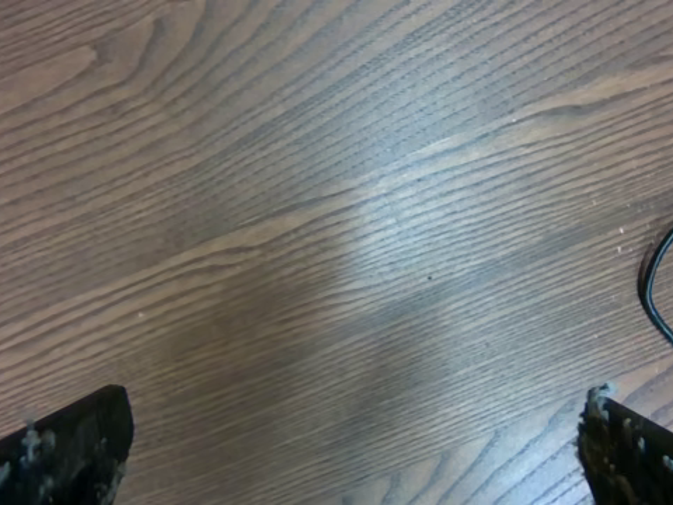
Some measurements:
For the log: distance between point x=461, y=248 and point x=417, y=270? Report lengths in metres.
0.028 m
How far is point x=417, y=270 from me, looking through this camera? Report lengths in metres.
0.251 m
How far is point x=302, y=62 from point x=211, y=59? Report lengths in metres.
0.049 m
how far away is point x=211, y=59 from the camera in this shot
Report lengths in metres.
0.250 m
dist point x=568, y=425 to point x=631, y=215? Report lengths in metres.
0.126 m
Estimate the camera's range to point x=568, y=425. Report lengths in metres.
0.253 m
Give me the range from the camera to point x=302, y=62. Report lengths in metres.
0.248 m
